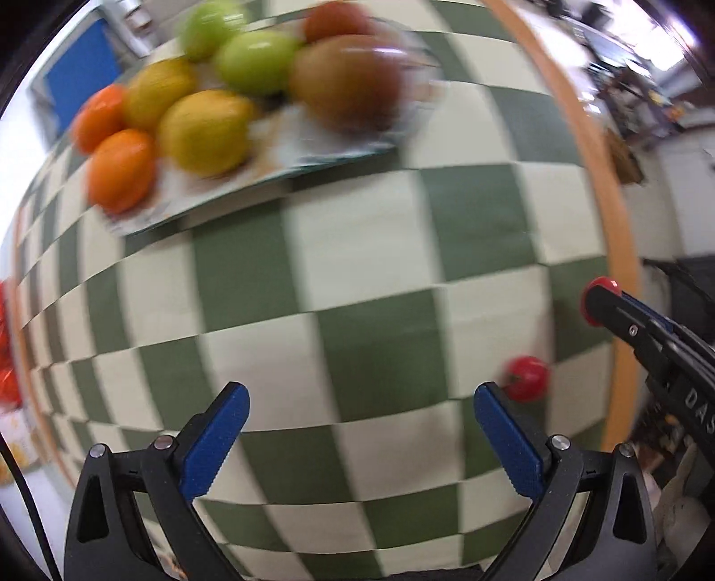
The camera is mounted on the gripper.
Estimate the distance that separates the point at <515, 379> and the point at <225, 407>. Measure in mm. 158 mm
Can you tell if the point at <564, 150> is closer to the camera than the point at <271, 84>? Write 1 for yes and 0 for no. 0
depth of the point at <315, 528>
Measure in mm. 175 mm
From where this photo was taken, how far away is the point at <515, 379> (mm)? 146 mm
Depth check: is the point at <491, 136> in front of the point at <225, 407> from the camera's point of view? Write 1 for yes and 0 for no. 0
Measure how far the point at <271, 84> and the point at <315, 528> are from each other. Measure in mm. 337 mm
